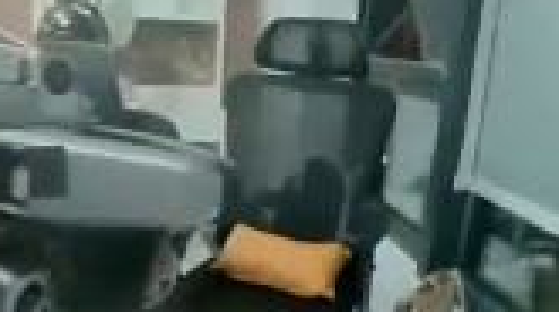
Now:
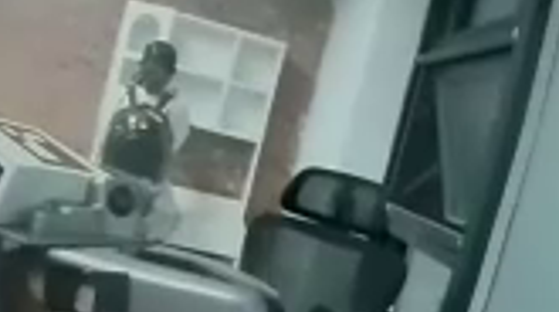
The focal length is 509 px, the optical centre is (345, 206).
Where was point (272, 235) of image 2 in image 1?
[253, 96]
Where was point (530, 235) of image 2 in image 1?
[512, 53]
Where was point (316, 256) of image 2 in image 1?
[301, 108]
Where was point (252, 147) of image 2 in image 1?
[214, 29]
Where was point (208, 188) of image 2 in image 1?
[175, 80]
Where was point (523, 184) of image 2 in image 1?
[498, 4]
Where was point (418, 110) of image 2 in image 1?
out of view
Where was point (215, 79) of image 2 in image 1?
out of view
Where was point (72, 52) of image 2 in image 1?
out of view
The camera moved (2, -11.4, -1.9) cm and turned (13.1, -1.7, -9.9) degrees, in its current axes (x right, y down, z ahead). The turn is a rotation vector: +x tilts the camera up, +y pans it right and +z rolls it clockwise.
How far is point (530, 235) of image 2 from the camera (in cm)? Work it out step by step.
Same point in image 1: (512, 53)
Lens distortion: too large to triangulate
Depth by eye: about 152.9 cm
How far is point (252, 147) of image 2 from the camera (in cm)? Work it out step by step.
Same point in image 1: (214, 29)
Lens distortion: too large to triangulate
Depth by eye: about 322.6 cm
